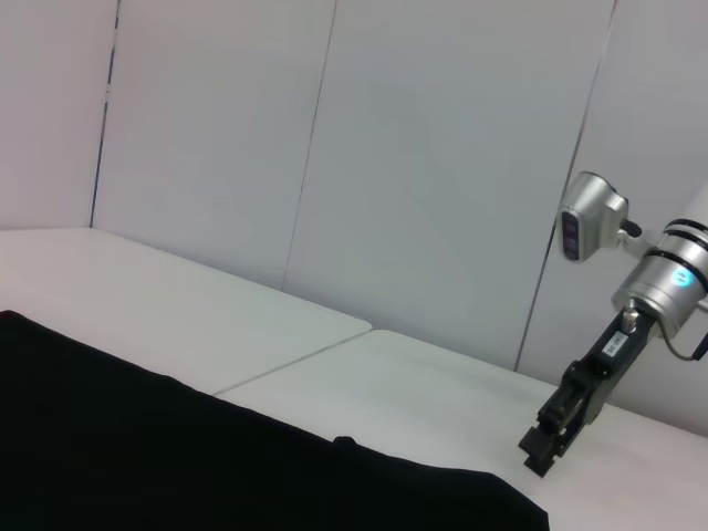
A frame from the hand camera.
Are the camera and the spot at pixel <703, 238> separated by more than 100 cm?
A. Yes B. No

B

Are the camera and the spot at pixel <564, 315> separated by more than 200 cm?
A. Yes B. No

B

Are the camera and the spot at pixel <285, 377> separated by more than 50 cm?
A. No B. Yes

B

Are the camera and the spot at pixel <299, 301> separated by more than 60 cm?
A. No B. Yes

B

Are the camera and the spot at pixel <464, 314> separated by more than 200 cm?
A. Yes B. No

B

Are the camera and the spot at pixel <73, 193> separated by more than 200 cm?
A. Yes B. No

B

